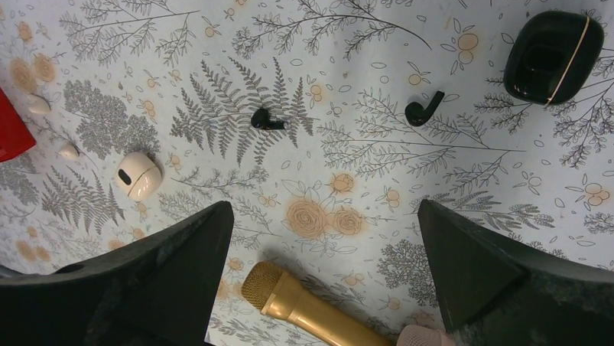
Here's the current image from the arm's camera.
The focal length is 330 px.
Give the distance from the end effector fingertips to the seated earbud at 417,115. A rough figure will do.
127 mm, roughly.
